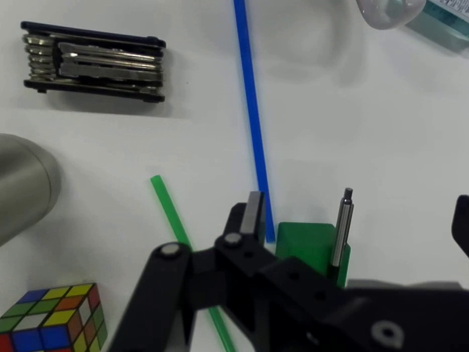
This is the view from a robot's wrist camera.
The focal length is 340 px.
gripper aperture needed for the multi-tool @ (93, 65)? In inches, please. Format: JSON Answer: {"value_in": 1.6}
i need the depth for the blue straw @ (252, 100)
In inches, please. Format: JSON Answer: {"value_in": 10.8}
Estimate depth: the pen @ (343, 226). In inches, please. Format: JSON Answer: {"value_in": 9.9}
